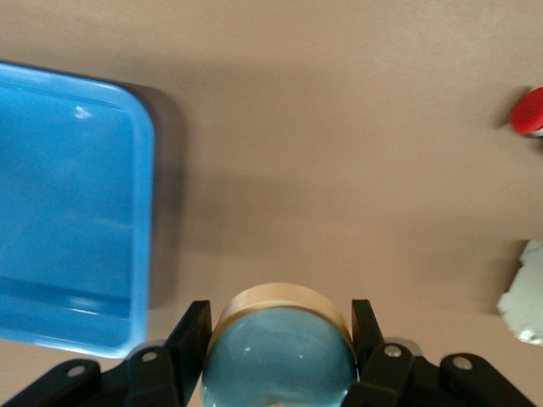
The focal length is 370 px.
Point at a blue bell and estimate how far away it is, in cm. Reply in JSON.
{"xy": [281, 364], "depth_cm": 12.2}
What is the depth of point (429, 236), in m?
0.32
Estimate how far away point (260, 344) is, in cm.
12.5
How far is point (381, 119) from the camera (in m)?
0.29
